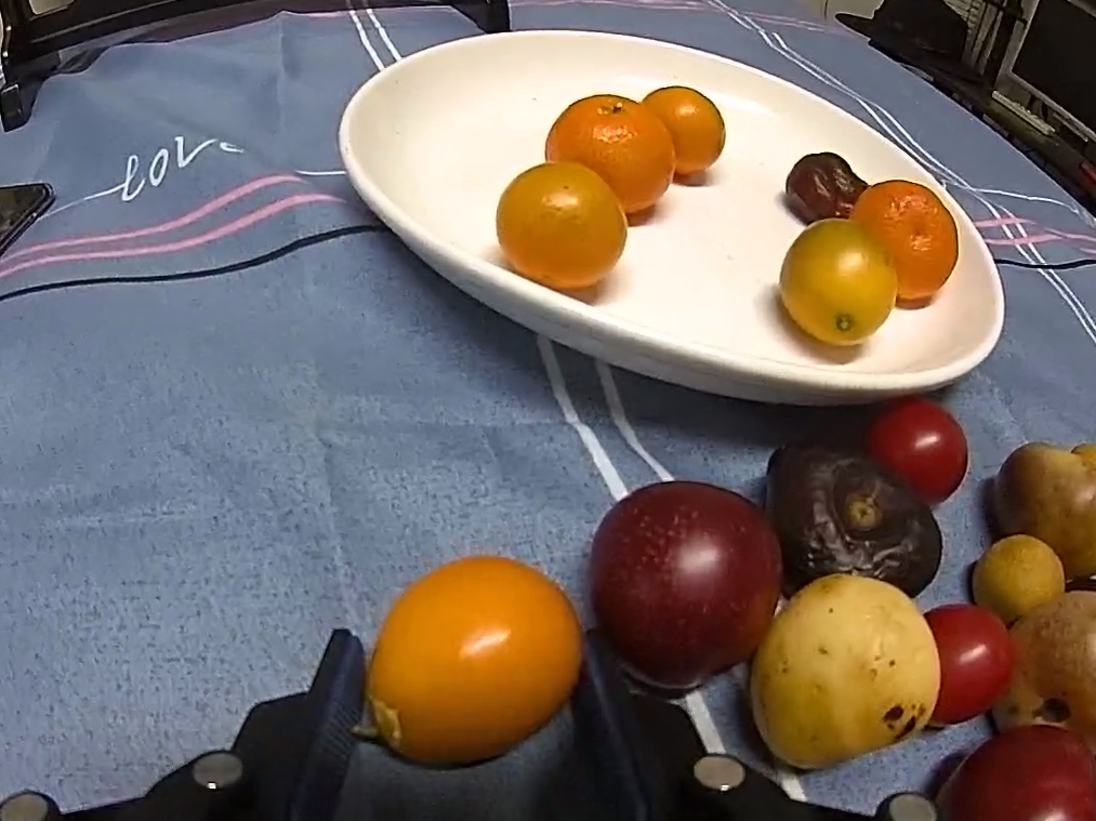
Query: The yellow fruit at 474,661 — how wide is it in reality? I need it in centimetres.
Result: 3.5 cm wide.
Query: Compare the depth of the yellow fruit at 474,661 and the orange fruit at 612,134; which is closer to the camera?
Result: The yellow fruit is nearer.
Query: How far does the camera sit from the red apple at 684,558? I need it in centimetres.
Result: Close to 11.0 cm.
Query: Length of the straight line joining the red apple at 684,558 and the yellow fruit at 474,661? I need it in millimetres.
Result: 40 mm or so.
